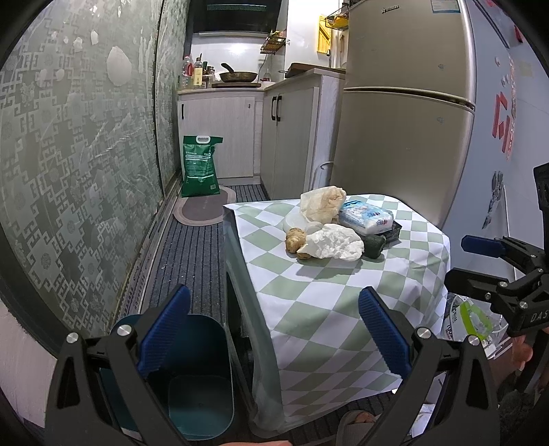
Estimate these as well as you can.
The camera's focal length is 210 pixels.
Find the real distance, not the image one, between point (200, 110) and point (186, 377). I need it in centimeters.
143.3
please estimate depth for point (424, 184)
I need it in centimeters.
29.3
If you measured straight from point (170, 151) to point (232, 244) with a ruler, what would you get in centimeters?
127.0
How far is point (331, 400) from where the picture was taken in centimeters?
17.6
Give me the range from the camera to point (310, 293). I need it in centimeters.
16.9
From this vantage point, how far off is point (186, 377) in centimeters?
41.9
